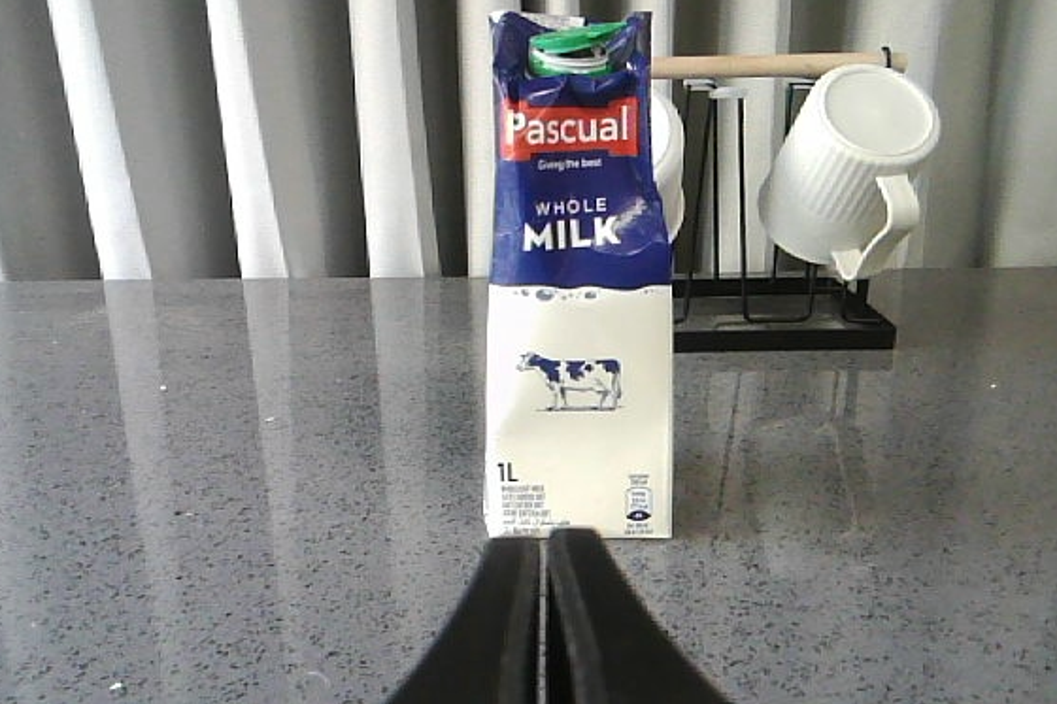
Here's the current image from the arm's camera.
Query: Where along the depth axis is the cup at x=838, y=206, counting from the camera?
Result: Approx. 53.6 centimeters.
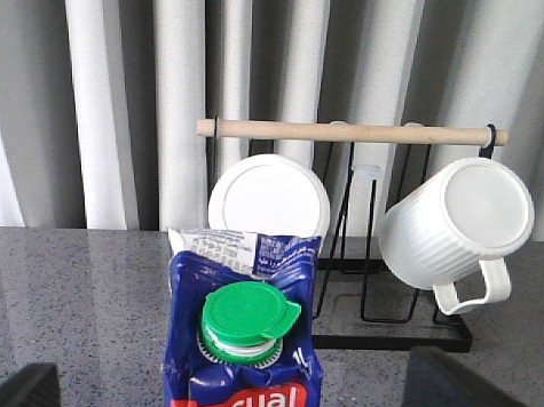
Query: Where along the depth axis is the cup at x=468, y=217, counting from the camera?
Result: Approx. 39.0 centimeters.
